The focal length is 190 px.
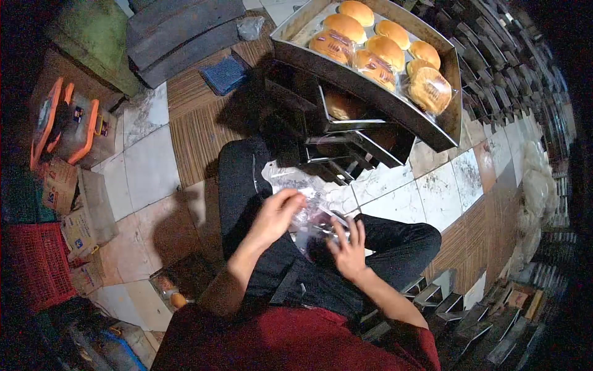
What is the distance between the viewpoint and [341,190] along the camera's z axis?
2.928 feet

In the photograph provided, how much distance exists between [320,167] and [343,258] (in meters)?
0.545

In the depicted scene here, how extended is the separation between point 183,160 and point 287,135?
54.1 cm

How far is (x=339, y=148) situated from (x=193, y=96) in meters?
0.834

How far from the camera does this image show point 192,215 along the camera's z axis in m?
0.814

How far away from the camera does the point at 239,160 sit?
2.828 feet

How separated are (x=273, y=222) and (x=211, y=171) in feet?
2.194

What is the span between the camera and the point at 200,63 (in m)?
0.875

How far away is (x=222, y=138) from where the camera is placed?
2.809 ft

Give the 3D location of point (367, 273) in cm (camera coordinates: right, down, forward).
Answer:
(17.1, 20.0, 37.8)

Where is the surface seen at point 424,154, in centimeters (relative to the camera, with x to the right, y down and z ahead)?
(77.6, -18.8, 91.0)

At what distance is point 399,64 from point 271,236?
0.471 meters

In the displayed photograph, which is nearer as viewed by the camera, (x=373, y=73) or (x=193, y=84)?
(x=373, y=73)

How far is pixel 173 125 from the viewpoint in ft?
2.782

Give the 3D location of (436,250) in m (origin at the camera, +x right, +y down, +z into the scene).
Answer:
(0.429, 0.191, 0.420)

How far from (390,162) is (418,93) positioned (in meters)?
0.202

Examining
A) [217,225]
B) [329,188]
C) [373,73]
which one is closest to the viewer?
[373,73]

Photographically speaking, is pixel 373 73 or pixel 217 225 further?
pixel 217 225

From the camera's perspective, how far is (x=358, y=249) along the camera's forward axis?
386 mm

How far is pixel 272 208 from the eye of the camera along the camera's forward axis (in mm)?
309

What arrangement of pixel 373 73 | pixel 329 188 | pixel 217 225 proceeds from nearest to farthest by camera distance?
1. pixel 373 73
2. pixel 217 225
3. pixel 329 188

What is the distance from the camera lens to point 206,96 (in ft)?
2.850
